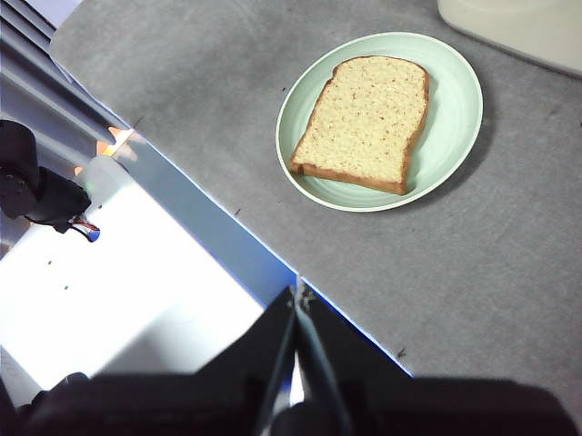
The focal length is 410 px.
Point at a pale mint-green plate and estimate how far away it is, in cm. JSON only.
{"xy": [456, 104], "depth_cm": 39.2}
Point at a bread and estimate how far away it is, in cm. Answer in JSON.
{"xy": [368, 115], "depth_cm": 40.1}
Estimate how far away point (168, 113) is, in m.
0.537
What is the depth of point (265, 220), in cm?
42.8
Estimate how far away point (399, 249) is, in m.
0.366
